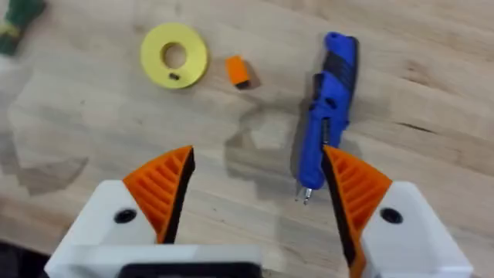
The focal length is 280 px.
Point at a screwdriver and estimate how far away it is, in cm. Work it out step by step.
Pixel: (328, 108)
Endpoints: (305, 188), (349, 36)
Size in the image = sqrt((349 - 305)^2 + (188 - 36)^2) = 158 px
Physical size ≈ 20.3 cm
Distance from the camera = focal length * physical size / size in the image = 280 * 20.3 / 158 = 36.0 cm
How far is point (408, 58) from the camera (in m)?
0.39
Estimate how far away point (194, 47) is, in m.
0.38
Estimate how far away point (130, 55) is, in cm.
39.7
